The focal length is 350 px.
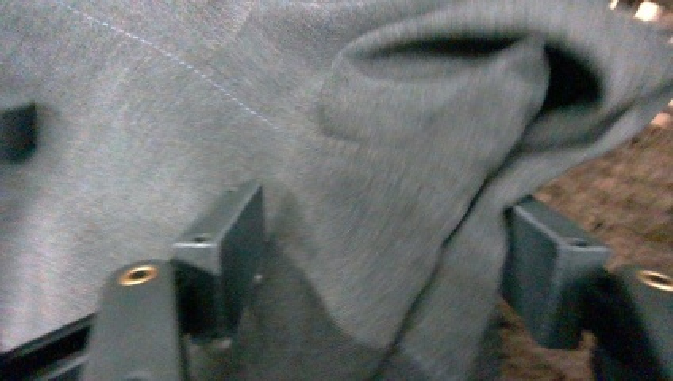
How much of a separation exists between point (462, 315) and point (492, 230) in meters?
0.023

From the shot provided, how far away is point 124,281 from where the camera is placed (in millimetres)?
68

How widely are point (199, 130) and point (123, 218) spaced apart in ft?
0.120

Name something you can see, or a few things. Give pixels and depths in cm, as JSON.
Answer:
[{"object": "basket wall", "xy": [627, 207], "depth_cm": 13.1}]

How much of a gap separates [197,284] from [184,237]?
11 millimetres

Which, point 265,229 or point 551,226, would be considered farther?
point 265,229

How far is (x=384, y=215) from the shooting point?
0.297 ft

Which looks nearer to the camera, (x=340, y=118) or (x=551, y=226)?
(x=551, y=226)

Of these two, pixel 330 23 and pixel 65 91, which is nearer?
pixel 330 23

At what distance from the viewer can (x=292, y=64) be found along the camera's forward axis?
0.110 m

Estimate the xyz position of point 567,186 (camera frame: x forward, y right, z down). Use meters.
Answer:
(0.137, 0.093, -0.001)

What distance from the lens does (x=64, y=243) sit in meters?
0.108

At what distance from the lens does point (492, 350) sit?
0.090m

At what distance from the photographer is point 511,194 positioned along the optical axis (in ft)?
0.282

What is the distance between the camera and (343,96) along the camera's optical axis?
3.71 inches

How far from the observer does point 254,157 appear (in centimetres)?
11.2

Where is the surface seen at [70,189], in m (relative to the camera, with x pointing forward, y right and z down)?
(0.111, -0.086, 0.000)
